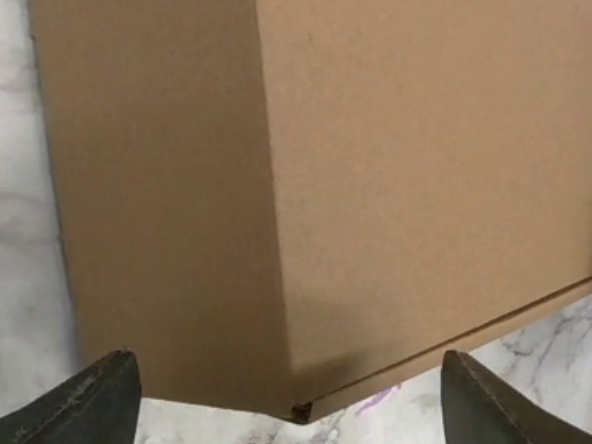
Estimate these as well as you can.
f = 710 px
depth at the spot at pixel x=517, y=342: 32.0 centimetres
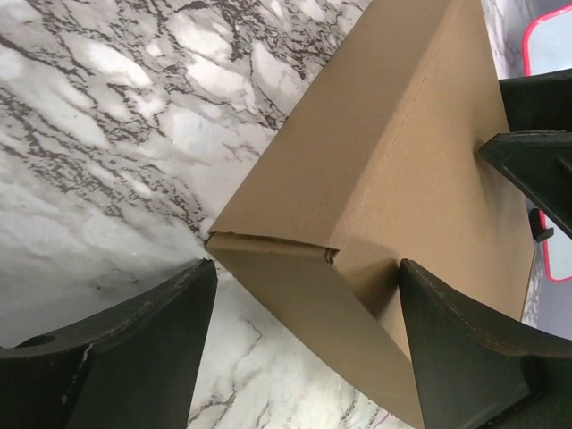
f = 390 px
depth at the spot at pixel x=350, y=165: 13.5 centimetres
